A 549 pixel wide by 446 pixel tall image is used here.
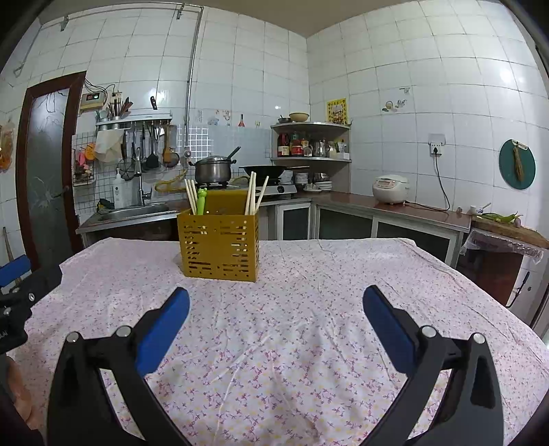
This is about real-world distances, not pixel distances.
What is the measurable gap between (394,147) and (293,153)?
914mm

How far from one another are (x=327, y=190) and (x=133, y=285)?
189.7 centimetres

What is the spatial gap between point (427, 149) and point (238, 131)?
158.3cm

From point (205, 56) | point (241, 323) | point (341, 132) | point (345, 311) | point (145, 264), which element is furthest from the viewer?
point (341, 132)

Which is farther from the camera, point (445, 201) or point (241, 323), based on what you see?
point (445, 201)

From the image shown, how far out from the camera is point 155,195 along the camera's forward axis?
1370 millimetres

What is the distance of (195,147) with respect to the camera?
151.4cm

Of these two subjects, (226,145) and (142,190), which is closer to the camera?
(142,190)

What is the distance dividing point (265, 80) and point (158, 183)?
4.605ft

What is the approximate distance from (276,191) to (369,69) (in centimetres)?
149.6

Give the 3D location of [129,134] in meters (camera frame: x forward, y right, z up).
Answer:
(1.163, -1.054, 0.659)

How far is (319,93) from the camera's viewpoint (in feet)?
6.424

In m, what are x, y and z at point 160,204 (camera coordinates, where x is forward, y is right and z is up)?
(1.287, -0.778, 0.139)

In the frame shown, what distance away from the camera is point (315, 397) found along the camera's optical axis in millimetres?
157

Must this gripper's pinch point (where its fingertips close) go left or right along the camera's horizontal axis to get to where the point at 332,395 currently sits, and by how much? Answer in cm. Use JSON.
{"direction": "right", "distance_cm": 5.8}

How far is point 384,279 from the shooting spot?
0.384 meters

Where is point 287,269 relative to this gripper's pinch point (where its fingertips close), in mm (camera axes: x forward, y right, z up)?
(316, 25, -59)

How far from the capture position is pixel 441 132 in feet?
3.589

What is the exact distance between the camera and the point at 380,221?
1120 millimetres

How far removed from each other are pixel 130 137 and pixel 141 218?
2.528 feet

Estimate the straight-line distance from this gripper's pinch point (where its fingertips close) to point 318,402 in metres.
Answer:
0.147

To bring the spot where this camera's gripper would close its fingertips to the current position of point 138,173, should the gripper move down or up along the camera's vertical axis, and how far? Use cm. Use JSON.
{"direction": "up", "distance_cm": 33.6}

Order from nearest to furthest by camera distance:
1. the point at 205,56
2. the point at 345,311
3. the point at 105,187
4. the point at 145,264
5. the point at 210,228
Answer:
the point at 345,311, the point at 210,228, the point at 145,264, the point at 105,187, the point at 205,56

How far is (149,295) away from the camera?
1.043 ft

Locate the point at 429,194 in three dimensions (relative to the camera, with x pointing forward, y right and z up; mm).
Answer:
(1297, 1187, 234)

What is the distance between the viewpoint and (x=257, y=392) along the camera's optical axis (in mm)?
166
